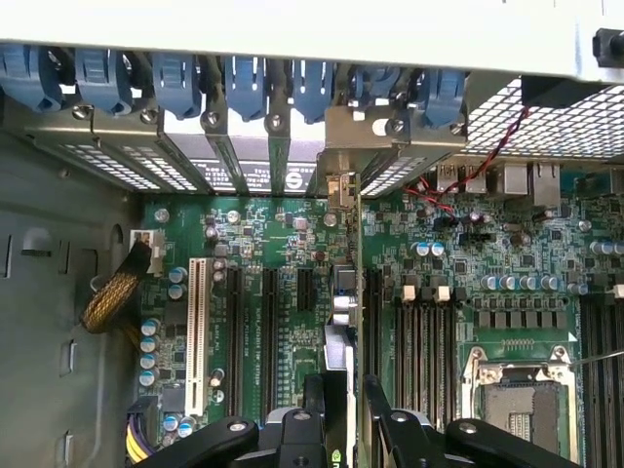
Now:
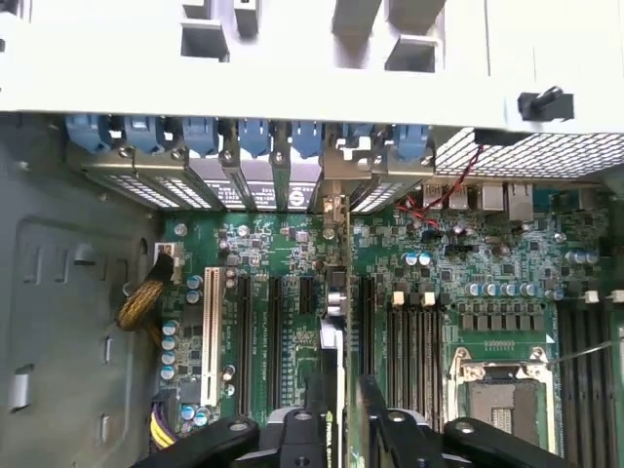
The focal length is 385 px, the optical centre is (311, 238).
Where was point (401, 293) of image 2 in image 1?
[412, 288]
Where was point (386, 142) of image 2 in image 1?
[409, 105]
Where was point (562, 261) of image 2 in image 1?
[586, 252]
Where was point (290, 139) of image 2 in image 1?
[290, 100]
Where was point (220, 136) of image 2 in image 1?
[203, 95]
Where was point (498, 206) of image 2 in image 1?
[522, 189]
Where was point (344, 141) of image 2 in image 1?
[357, 104]
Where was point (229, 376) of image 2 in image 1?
[218, 382]
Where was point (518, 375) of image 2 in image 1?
[538, 377]
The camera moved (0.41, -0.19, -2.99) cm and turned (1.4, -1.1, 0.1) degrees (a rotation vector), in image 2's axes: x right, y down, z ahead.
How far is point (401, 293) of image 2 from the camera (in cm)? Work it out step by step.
In image 1: (412, 288)
Lens distortion: small
Corrected for the turn = (412, 288) rotated by (-1.4, 1.1, -0.1) degrees = (420, 298)
Parallax in x = 420 - 401 = 19 px
Pixels from centre = 420 - 311 = 109 px
Depth = (focal length * move right - pixels from centre * move ahead) / parallax = (385 * 0.41 - 109 * (-2.99)) / 19 = (157.85 - (-325.91)) / 19 = 483.76 / 19 = 25.5 cm
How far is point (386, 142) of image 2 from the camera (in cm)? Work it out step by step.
In image 1: (409, 105)
Lens distortion: small
Corrected for the turn = (409, 105) rotated by (-1.4, 1.1, -0.1) degrees = (416, 115)
Parallax in x = 416 - 386 = 30 px
Pixels from centre = 416 - 311 = 105 px
Depth = (focal length * move right - pixels from centre * move ahead) / parallax = (385 * 0.41 - 105 * (-2.99)) / 30 = (157.85 - (-313.95)) / 30 = 471.8 / 30 = 15.7 cm
